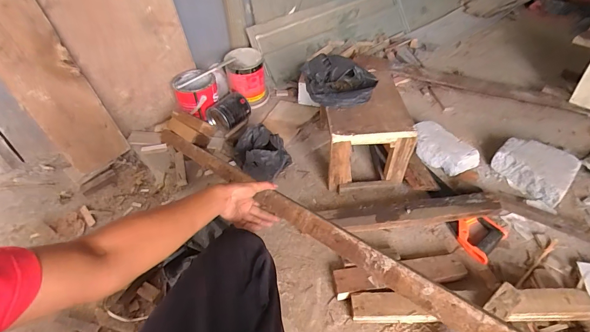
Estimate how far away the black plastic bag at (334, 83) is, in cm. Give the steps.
Endpoints: (304, 80), (377, 80)
Actual span: about 21.7 cm
Span in pixels = 377 - 304 = 73 px
Focal length: about 330 px
Depth = focal length * actual span / span in pixels = 330 * 21.7 / 73 = 98.1 cm
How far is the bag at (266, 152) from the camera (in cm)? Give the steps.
Endpoints: (242, 134), (280, 172)
Actual span: about 16.6 cm
Span in pixels = sqrt((280 - 242)^2 + (172 - 134)^2) = 54 px
Depth = focal length * actual span / span in pixels = 330 * 16.6 / 54 = 101.4 cm
